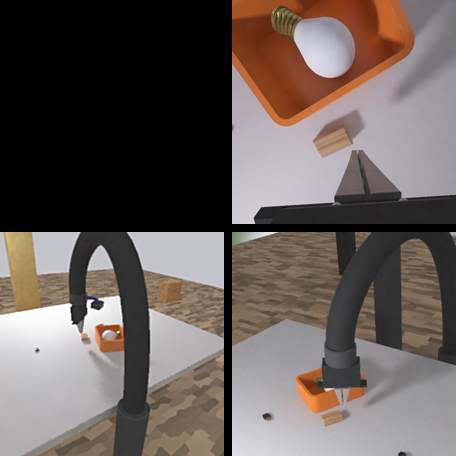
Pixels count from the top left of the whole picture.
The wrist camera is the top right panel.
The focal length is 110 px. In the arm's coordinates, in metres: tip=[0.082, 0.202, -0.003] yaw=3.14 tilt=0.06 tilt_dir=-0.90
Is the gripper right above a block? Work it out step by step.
Block: at (333, 141)
Going straight down, the gripper lands at: (355, 139)
Error right in the picture ~ -0.032 m
Error up in the picture ~ 0.006 m
Picture right, in the arm's axes = (cos(yaw), sin(yaw)) = (cos(3.14), sin(3.14)) = (-1.000, 0.002)
Picture up, in the arm's axes = (-sin(yaw), cos(yaw)) = (-0.002, -1.000)
Move = error right * picture right + error up * picture up = -0.032 * (-1.000, 0.002) + 0.006 * (-0.002, -1.000) = (0.032, -0.006) m
Goal = tip + move = (0.082, 0.202) + (0.032, -0.006) = (0.114, 0.196) m
Length of the move = sqrt(0.032**2 + (-0.006)**2) = 0.033 m
Lined up (within 0.02 m)? 0.033 >= 0.02, so no
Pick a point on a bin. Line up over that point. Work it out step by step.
Bin: at (285, 63)
Going straight down, the gripper lands at: (355, 139)
Error right in the picture ~ -0.092 m
Error up in the picture ~ 0.112 m
Picture right, in the arm's axes = (cos(yaw), sin(yaw)) = (cos(3.14), sin(3.14)) = (-1.000, 0.002)
Picture up, in the arm's axes = (-sin(yaw), cos(yaw)) = (-0.002, -1.000)
Move = error right * picture right + error up * picture up = -0.092 * (-1.000, 0.002) + 0.112 * (-0.002, -1.000) = (0.092, -0.112) m
Goal = tip + move = (0.082, 0.202) + (0.092, -0.112) = (0.174, 0.090) m
Length of the move = sqrt(0.092**2 + (-0.112)**2) = 0.145 m
Lined up before moving (within 0.02 m)? 0.145 >= 0.02, so no
